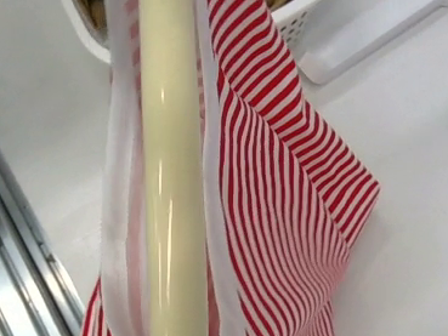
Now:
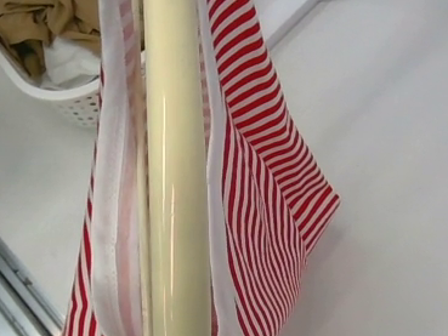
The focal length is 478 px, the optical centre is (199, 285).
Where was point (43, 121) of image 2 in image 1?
[98, 80]
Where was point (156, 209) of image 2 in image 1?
moved
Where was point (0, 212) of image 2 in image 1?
[34, 175]
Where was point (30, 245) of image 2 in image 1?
[61, 220]
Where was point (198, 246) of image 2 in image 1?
moved
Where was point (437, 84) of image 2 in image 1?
out of view
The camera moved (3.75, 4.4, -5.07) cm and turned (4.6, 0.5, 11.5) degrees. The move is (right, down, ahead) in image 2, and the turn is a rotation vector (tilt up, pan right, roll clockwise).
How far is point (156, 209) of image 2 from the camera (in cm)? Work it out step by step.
Same point in image 1: it moved, so can't triangulate
Estimated depth ≈ 10.0 cm
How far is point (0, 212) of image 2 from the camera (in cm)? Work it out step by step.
Same point in image 1: (34, 175)
Lens distortion: small
With the camera's turn undone = (34, 175) rotated by (-4.6, -0.5, -11.5) degrees = (17, 249)
Disparity in y = 249 − 212 = 37 px
Pixels from centre = 249 − 285 = -36 px
Depth = (focal length × move down − pixels from centre × move ahead) / disparity = (478 × 4.4 − (-36) × (-5.07)) / 37 = (2103.2 − 182.52) / 37 = 1920.68 / 37 = 51.9 cm
